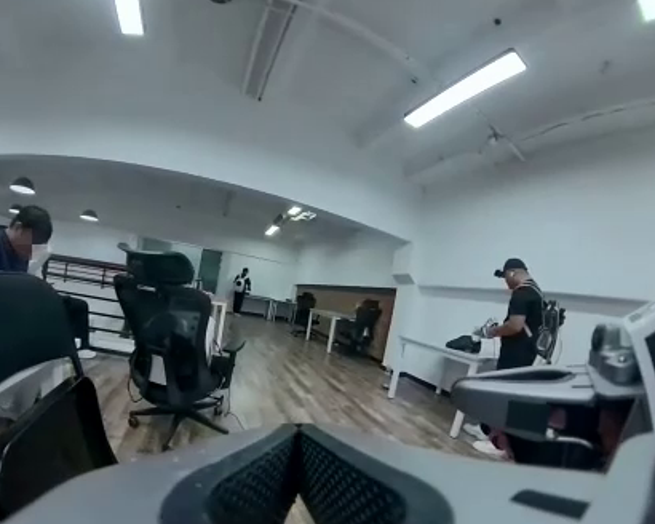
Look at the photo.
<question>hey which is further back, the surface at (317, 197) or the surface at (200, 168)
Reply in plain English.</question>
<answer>The surface at (317, 197), I'd say.</answer>
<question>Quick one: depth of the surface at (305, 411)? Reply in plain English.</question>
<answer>About 194 centimeters.</answer>
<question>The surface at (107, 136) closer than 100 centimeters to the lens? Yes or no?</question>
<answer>no</answer>
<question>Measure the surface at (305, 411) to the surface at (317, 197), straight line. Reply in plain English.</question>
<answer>About 275 centimeters, straight-line.</answer>
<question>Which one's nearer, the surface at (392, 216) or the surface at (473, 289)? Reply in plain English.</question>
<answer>I'd say the surface at (473, 289).</answer>
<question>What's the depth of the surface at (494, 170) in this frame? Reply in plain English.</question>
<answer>Roughly 321 centimeters.</answer>
